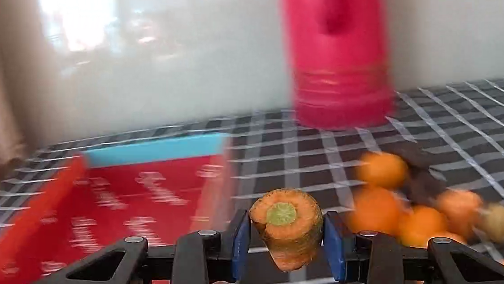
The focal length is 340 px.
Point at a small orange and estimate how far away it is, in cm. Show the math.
Location: (378, 209)
Edge pixels: (353, 208), (402, 212)
Size in the image = √((402 − 353)² + (212 − 208)²) = 49 px
True size ≈ 3.4 cm
Depth = focal length × true size ÷ size in the image = 340 × 3.4 ÷ 49 = 23.6 cm
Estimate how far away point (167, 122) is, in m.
0.559
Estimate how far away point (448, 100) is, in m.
0.454
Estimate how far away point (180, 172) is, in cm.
31.7
